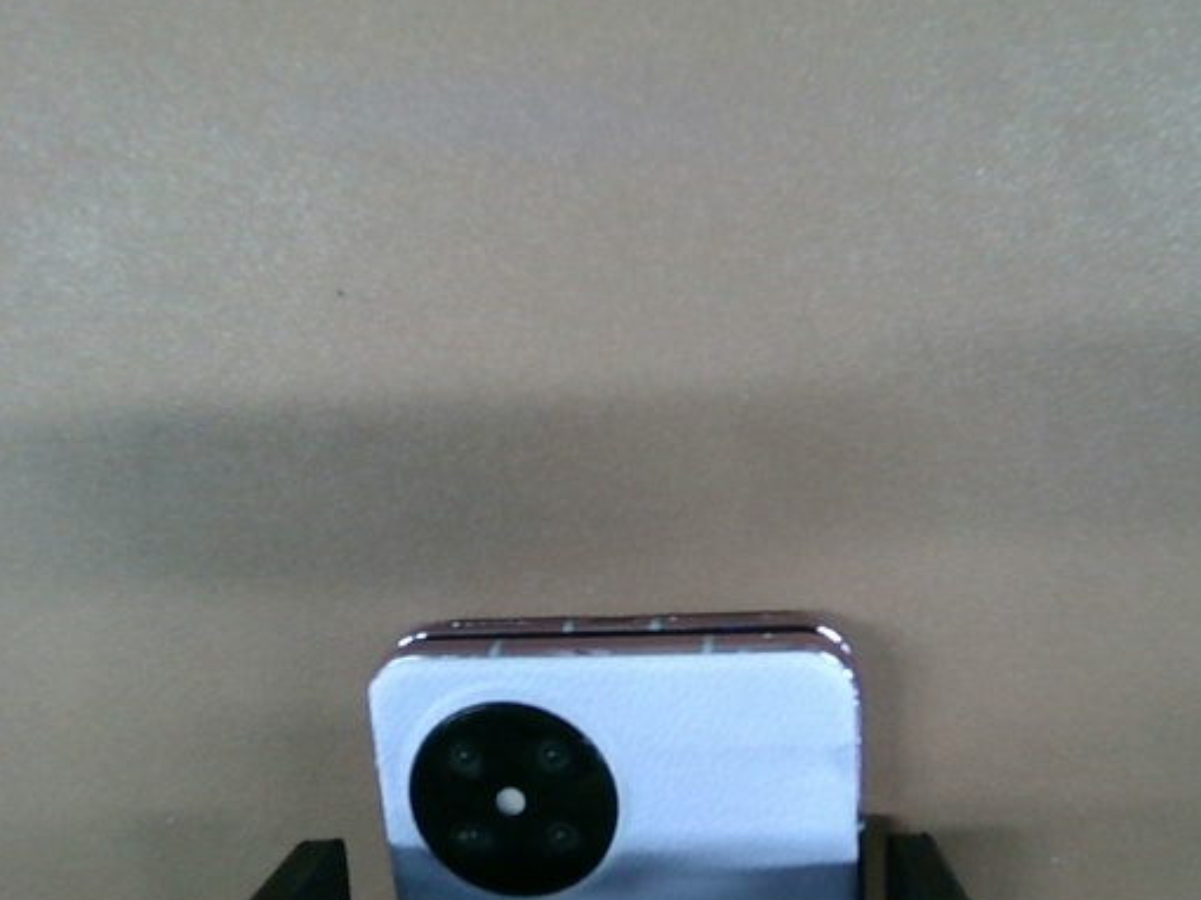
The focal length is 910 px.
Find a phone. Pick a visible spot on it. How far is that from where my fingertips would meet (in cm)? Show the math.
Where the fingertips would meet: pixel (619, 854), depth ≈ 16.4 cm
Phone: pixel (622, 795), depth ≈ 12.7 cm
Ahead = object depth - fingertip depth = 12.7 - 16.4 = -3.7 cm
Right of the fingertips ≈ 0.3 cm
Down from the fingertips ≈ -2.2 cm
Total distance = sqrt(ahead^2 + right^2 + down^2) = sqrt((-3.7)^2 + 0.3^2 + (-2.2)^2) = 4.3 cm
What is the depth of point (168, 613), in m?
0.152
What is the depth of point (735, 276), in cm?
13.2
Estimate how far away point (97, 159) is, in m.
0.137
